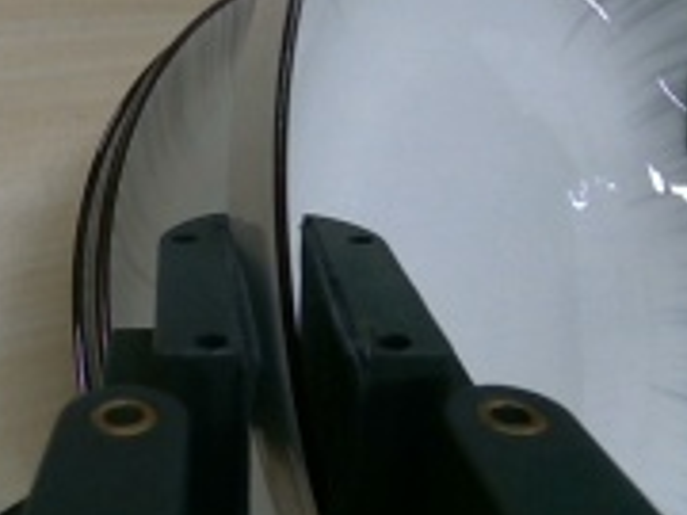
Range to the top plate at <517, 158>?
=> about 19.8 cm
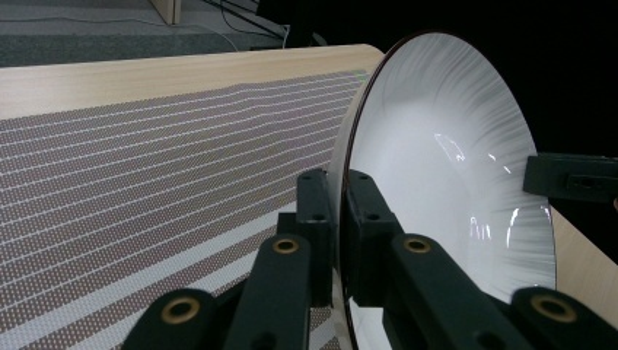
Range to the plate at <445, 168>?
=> about 18.8 cm
